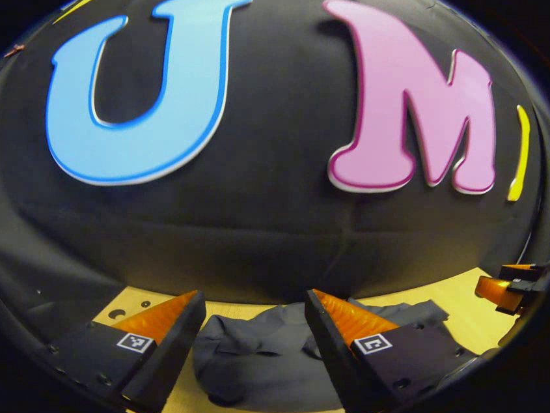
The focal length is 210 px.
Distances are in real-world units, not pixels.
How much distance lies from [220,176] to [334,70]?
0.172 m

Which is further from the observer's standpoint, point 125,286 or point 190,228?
point 125,286

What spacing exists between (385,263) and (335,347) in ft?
0.939

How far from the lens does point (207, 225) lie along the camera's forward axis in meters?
0.246

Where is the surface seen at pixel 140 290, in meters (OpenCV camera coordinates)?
(-0.328, 0.244, 0.399)

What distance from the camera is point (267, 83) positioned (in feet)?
0.533

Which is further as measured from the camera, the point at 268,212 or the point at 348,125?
the point at 268,212

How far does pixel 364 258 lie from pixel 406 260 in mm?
102

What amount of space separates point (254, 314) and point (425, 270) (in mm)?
380

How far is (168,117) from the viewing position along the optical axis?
0.551ft

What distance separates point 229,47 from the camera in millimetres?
137

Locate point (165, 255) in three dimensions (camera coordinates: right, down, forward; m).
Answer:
(-0.169, 0.089, 0.285)

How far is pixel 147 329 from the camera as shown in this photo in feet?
0.236

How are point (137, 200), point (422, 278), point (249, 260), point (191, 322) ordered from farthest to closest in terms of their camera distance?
point (422, 278), point (249, 260), point (137, 200), point (191, 322)

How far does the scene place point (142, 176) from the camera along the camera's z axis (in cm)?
20.0

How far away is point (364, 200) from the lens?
231 mm

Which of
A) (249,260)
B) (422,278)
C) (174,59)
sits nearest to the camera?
(174,59)

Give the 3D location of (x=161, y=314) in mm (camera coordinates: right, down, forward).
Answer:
(-63, 71, 91)

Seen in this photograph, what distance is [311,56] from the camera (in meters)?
0.148

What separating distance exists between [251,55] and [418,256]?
422mm

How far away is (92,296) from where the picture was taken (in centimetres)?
34.8

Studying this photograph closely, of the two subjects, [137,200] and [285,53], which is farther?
[137,200]

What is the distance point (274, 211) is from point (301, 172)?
5.9 cm
